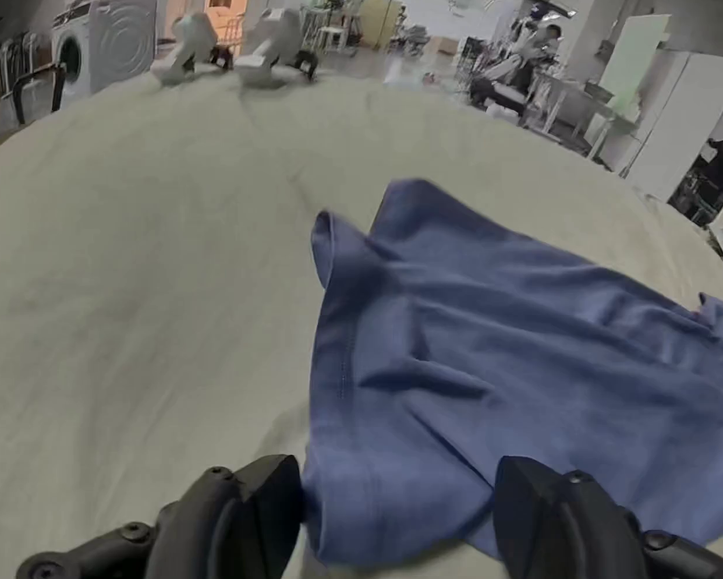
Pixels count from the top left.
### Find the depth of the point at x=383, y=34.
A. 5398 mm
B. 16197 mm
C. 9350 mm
A

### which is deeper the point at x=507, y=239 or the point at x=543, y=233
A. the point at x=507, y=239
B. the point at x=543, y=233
B

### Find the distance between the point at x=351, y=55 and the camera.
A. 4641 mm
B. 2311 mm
A

